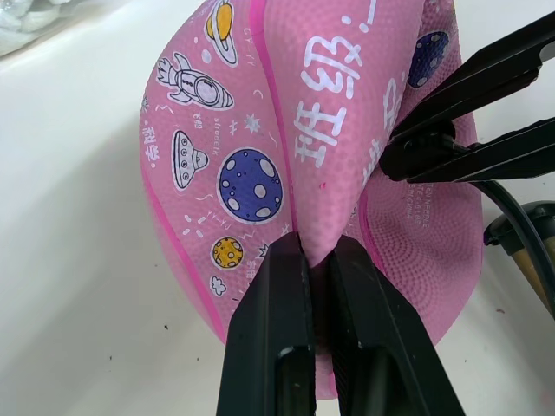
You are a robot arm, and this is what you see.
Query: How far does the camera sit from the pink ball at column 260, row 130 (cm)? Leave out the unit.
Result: 11.5
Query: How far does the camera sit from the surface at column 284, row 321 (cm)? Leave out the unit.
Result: 6.2
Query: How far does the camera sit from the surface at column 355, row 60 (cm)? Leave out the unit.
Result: 7.1
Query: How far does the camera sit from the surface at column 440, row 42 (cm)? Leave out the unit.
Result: 13.9
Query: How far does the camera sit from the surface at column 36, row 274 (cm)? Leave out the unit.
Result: 22.4
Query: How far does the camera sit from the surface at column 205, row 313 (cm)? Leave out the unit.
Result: 14.5
